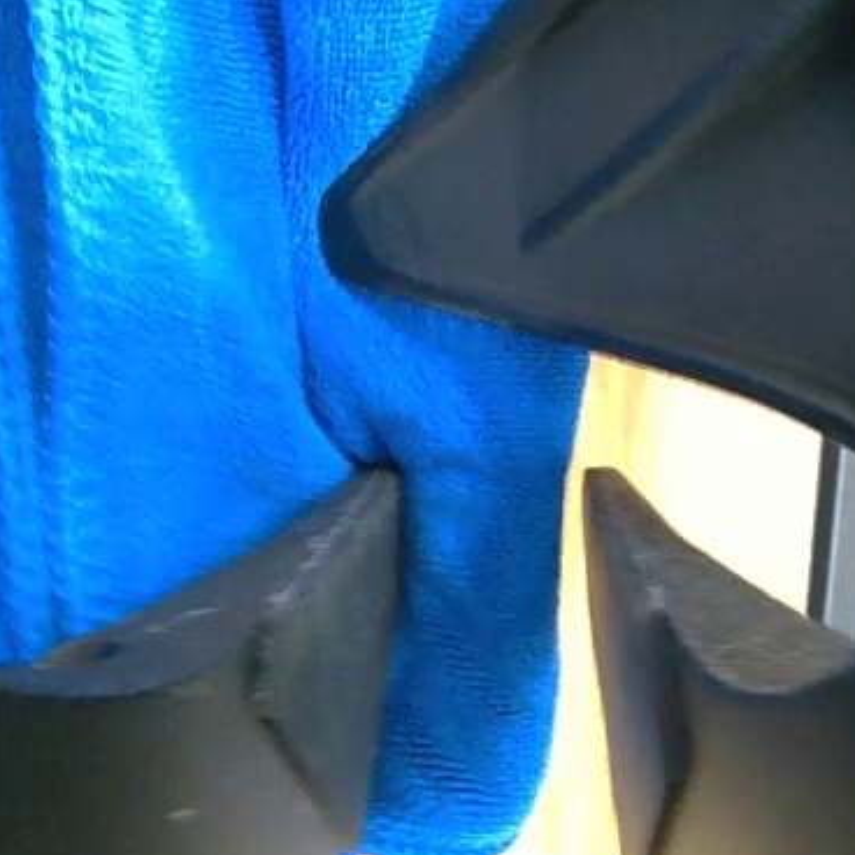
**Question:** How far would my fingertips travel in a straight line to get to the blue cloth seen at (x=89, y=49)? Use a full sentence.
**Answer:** The straight-line distance between the gripper tips and the blue cloth is 8.4 cm.

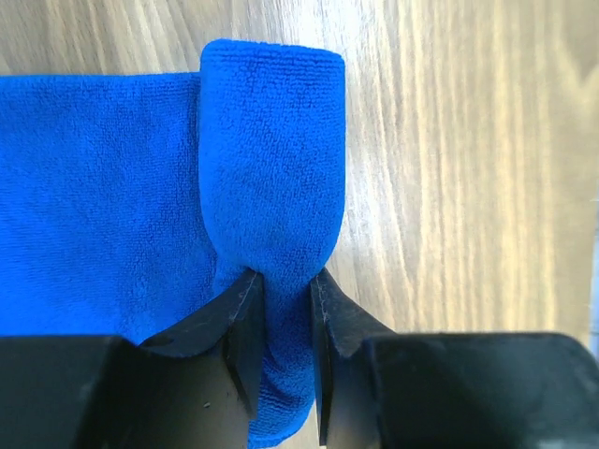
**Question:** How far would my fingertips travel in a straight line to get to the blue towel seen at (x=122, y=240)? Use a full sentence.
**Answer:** The straight-line distance between the gripper tips and the blue towel seen at (x=122, y=240) is 6.7 cm.

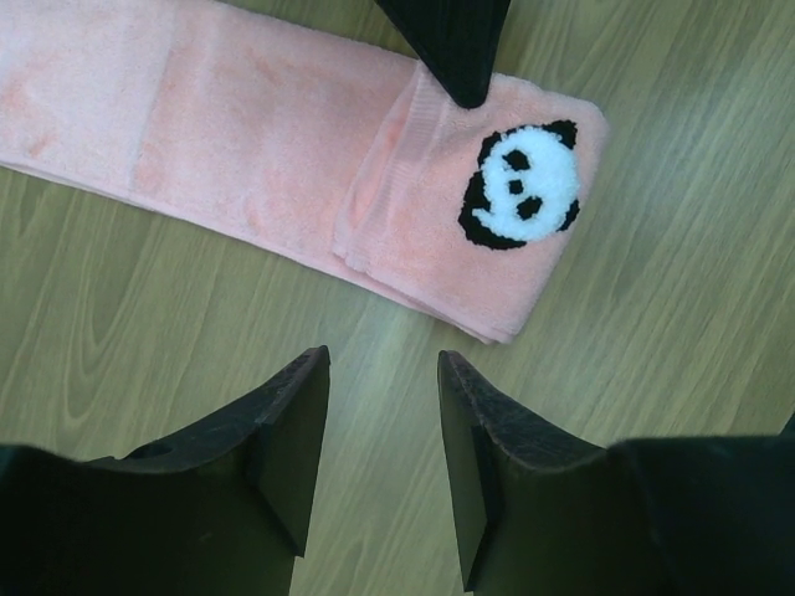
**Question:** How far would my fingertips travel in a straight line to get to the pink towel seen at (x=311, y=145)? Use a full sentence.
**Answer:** The straight-line distance between the gripper tips and the pink towel is 17.6 cm.

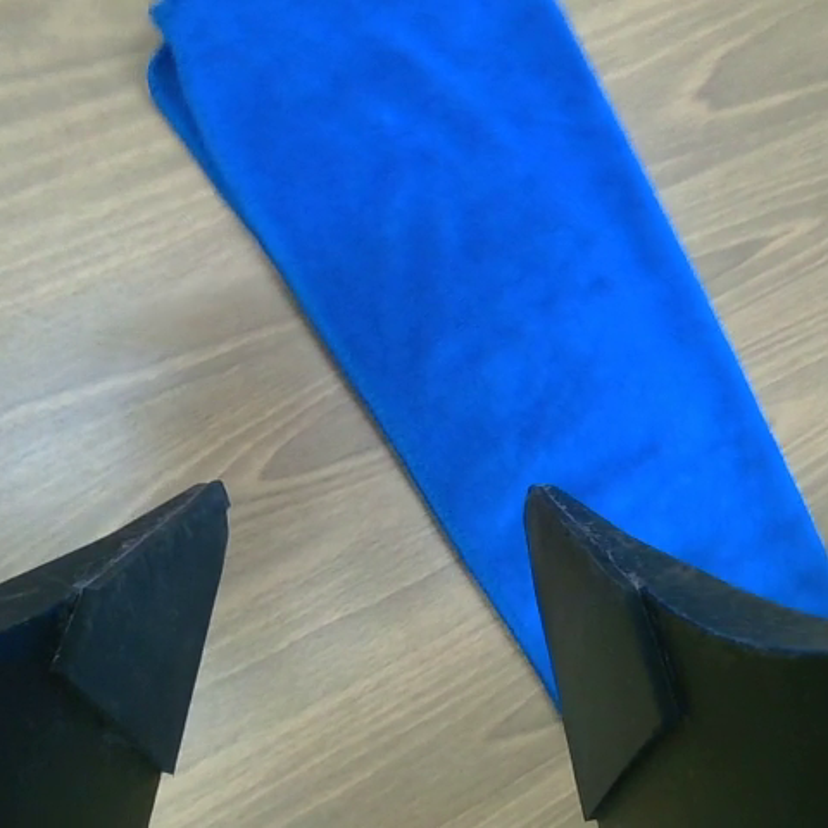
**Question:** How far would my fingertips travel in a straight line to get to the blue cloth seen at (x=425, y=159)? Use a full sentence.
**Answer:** The straight-line distance between the gripper tips and the blue cloth is 16.3 cm.

